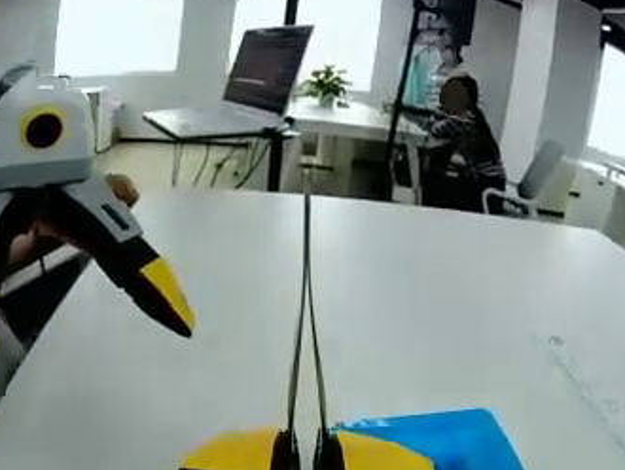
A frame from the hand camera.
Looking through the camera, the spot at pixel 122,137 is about 4364 millimetres away.
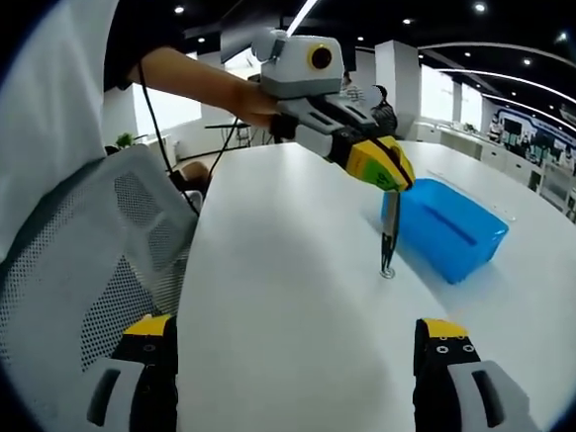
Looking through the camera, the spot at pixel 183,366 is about 117 millimetres away.
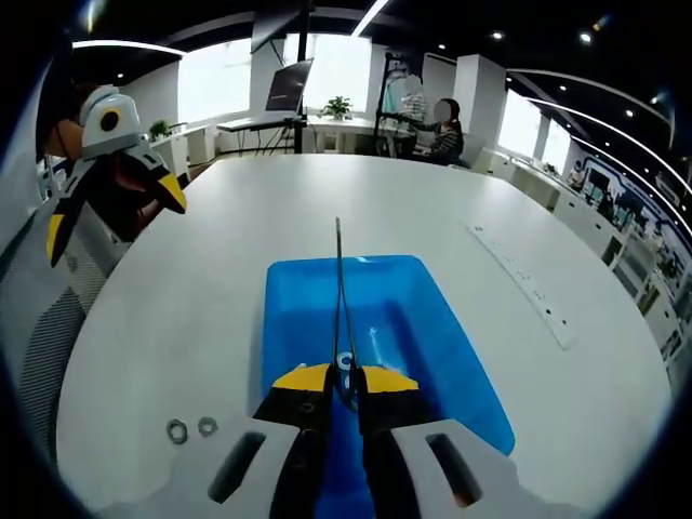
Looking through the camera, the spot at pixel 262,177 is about 469 millimetres away.
